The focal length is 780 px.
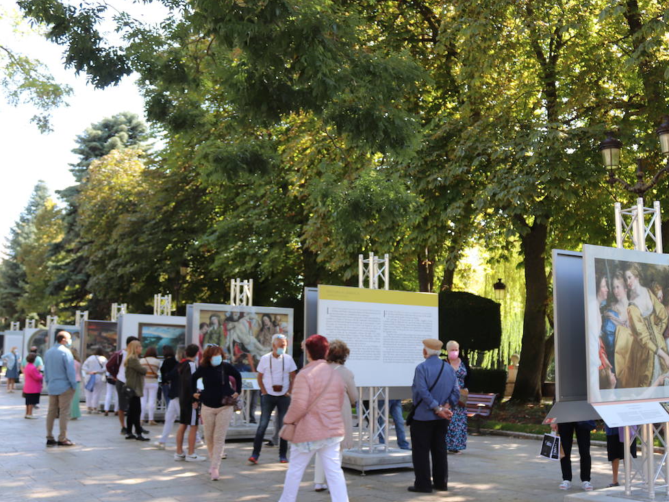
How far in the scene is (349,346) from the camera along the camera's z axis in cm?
1085

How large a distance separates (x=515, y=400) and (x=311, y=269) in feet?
29.7

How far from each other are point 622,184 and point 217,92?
354 inches

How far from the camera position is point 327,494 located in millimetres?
8977

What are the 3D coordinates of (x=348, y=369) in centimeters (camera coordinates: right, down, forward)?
(19, 154, 1011)

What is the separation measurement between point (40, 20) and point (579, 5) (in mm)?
11293

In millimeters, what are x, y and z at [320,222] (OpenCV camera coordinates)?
(-354, -752, 20357)

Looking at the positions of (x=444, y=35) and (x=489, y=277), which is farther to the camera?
(x=489, y=277)

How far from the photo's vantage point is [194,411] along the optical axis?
470 inches

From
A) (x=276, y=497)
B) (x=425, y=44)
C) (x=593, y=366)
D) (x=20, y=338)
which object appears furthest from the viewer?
(x=20, y=338)

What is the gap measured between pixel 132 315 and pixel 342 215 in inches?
361

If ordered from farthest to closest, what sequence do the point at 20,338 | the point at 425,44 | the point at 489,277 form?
the point at 20,338, the point at 489,277, the point at 425,44

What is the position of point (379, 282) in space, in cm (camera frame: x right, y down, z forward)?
(154, 107, 2640)

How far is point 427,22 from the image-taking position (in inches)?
803

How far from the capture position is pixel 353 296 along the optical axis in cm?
1101

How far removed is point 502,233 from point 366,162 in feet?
12.0

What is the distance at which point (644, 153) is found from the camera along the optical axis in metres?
16.6

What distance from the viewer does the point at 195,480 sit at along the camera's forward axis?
1006 cm

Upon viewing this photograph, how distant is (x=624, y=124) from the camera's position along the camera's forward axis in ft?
54.2

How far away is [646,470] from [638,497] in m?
0.27

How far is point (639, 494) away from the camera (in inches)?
296

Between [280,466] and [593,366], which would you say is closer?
[593,366]

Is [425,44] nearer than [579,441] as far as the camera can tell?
No
